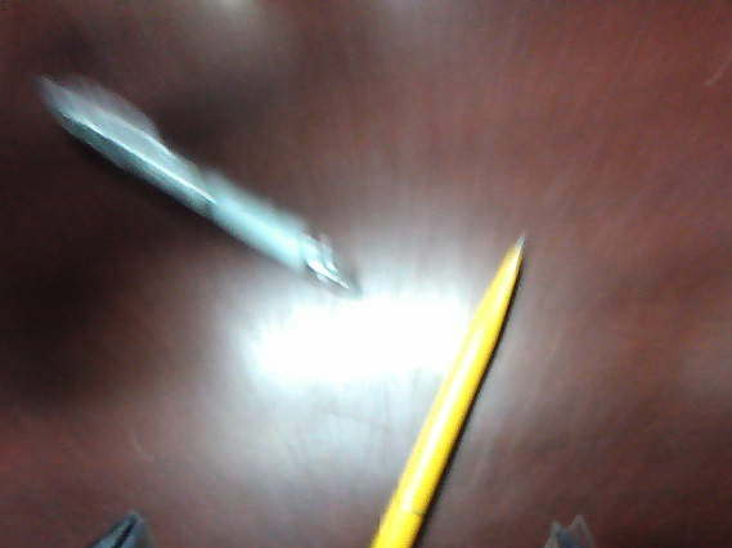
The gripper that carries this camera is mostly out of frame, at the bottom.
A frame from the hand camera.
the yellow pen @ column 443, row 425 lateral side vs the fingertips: right
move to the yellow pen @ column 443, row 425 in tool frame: 2.0 cm to the right, 3.2 cm down, 6.0 cm forward
